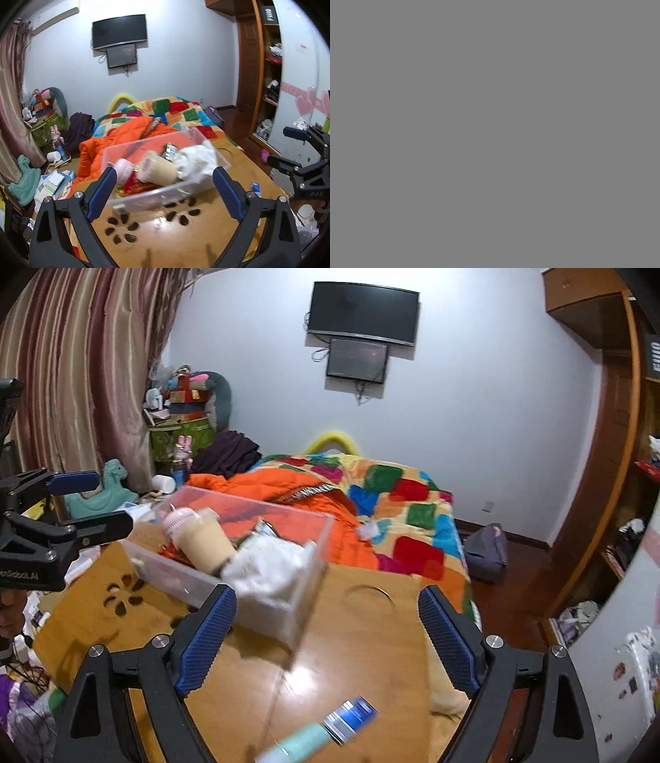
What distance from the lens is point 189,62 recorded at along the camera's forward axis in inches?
67.60

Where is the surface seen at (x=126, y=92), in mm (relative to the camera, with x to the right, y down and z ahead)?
(-541, -575, 1670)

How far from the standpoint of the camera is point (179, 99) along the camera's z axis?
3.399 feet

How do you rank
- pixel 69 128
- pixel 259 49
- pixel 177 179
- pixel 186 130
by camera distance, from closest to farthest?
pixel 177 179
pixel 186 130
pixel 69 128
pixel 259 49

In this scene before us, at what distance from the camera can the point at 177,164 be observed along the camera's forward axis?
9.79 inches

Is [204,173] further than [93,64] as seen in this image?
No

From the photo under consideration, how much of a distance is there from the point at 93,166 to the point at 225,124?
1924 millimetres

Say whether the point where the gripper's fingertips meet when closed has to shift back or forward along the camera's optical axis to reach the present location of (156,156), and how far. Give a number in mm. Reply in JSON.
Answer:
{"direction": "forward", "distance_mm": 107}

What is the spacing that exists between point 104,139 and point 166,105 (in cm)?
63.8

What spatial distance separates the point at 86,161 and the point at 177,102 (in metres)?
0.793

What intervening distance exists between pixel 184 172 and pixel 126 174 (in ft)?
0.402

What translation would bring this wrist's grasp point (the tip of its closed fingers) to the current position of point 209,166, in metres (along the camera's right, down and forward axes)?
(0.081, 0.026, 0.087)

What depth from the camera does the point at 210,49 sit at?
65.98 inches

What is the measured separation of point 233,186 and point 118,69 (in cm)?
179.1

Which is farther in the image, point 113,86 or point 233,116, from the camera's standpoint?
point 233,116

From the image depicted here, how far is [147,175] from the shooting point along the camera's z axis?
22.0 cm

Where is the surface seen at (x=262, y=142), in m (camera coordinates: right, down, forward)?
(1.217, 0.115, 1.231)

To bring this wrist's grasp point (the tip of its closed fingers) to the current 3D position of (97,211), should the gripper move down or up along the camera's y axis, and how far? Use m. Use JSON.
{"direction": "down", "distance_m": 0.019}

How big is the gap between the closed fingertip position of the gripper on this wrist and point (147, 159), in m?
0.113

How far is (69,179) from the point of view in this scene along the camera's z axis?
0.569m

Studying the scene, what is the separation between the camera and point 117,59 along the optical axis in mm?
1346

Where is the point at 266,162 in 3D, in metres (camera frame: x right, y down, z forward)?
(1.101, 0.321, 1.028)

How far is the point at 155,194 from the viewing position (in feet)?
0.639

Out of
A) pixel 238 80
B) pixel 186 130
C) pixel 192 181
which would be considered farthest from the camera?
pixel 238 80

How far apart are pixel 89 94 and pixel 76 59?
0.547 metres

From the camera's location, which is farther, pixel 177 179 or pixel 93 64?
pixel 93 64

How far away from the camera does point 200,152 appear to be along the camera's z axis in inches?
9.62
